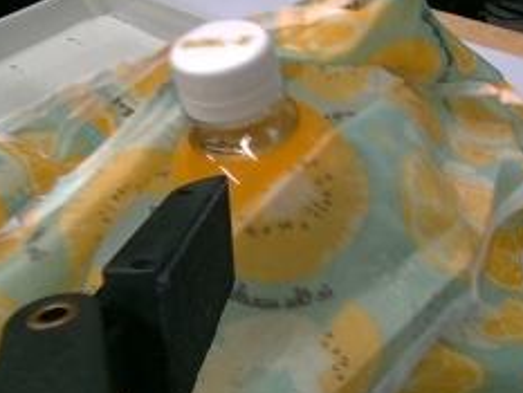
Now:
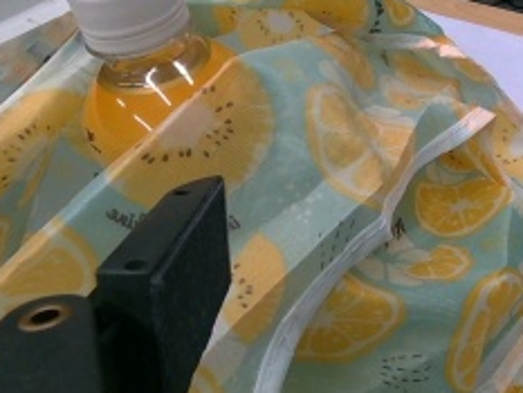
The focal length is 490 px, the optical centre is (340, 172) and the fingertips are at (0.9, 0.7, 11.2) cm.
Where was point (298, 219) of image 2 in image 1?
[390, 290]
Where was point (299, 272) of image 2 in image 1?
[394, 345]
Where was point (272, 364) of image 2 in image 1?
out of view
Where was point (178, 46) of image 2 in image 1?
[272, 113]
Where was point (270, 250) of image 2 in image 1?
[363, 320]
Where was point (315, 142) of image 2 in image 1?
[409, 213]
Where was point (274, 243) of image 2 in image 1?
[368, 314]
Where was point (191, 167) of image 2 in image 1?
[291, 238]
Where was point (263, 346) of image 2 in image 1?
out of view
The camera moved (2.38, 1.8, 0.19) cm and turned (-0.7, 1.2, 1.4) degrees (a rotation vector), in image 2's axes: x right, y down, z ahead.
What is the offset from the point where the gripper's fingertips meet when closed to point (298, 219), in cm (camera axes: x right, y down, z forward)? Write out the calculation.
In image 1: (390, 290)
Lens distortion: small
With the camera's turn undone = (390, 290) rotated by (0.7, -1.2, -1.4) degrees = (382, 282)
Disparity in x = 382 − 298 = 84 px
Pixels from centre = 382 − 340 = 42 px
Depth = (focal length × move right − pixels from centre × move ahead) / disparity = (490 × 2.38 − 42 × 0.19) / 84 = (1166.2 − 7.98) / 84 = 1158.22 / 84 = 13.8 cm
Right of the camera = (x − centre x) × depth / focal length = (298 − 340) × 13.8 / 490 = -1.2 cm
Down from the camera = (y − centre y) × depth / focal length = (219 − 172) × 13.8 / 490 = 1.3 cm
From the fingertips = (right, down, depth) − fingertips = (-1.2, 1.3, 13.8) − (0.9, 0.7, 11.2) = (-2.1, 0.6, 2.6) cm
If I closed now, would that point be between the fingertips? no
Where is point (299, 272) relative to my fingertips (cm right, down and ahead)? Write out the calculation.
In image 1: (394, 345)
Lens distortion: small
With the camera's turn undone = (394, 345) rotated by (0.7, -1.2, -1.4) degrees = (388, 337)
Disparity in x = 388 − 299 = 89 px
Pixels from centre = 388 − 340 = 48 px
Depth = (focal length × move right − pixels from centre × move ahead) / disparity = (490 × 2.38 − 48 × 0.19) / 89 = (1166.2 − 9.12) / 89 = 1157.08 / 89 = 13.0 cm
Right of the camera = (x − centre x) × depth / focal length = (299 − 340) × 13.0 / 490 = -1.1 cm
Down from the camera = (y − centre y) × depth / focal length = (272 − 172) × 13.0 / 490 = 2.7 cm
From the fingertips = (right, down, depth) − fingertips = (-1.1, 2.7, 13.0) − (0.9, 0.7, 11.2) = (-2.0, 2.0, 1.8) cm
If I closed now, would that point be between the fingertips? no
